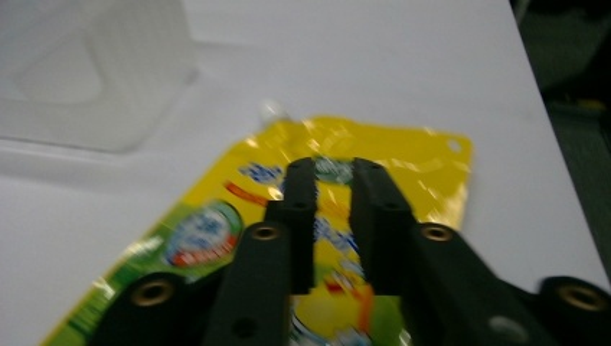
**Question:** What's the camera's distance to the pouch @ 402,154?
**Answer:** 7.7 inches

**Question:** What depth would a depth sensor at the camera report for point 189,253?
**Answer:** 6.4 inches

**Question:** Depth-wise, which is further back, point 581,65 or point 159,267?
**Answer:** point 581,65

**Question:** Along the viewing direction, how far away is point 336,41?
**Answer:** 11.9 inches

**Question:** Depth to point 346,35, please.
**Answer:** 12.1 inches

